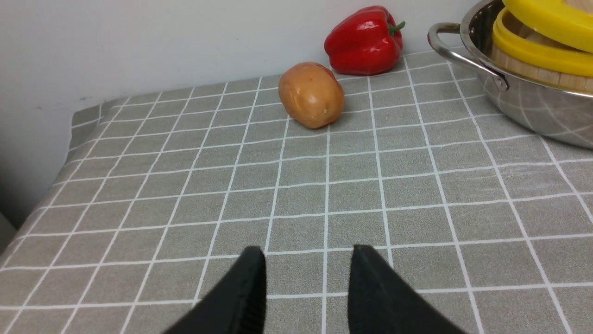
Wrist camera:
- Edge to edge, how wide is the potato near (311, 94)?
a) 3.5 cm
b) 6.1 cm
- b) 6.1 cm
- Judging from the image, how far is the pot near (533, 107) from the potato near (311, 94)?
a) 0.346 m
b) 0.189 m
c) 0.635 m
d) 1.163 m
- b) 0.189 m
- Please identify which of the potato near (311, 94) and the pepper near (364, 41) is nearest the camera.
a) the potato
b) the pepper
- a) the potato
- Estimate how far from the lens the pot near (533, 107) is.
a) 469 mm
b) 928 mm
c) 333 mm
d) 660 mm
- c) 333 mm
